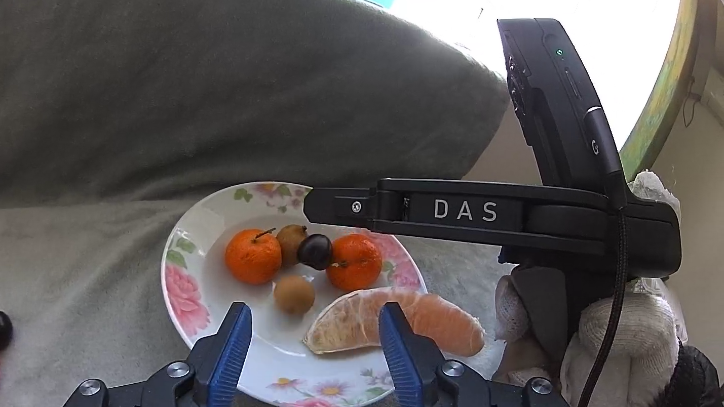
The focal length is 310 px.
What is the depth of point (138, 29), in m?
0.162
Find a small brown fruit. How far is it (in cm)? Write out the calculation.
Pixel: (295, 295)
Endpoints: (273, 294), (314, 294)
Apparent size = 314 - 273 = 41 px
Real size ≈ 2.6 cm
Depth = focal length * real size / apparent size = 310 * 2.6 / 41 = 19.7 cm
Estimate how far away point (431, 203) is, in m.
0.101
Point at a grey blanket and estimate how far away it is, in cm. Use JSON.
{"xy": [117, 90], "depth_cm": 18.7}
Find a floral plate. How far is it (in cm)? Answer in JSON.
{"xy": [280, 373], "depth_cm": 15.4}
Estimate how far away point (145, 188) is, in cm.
25.2
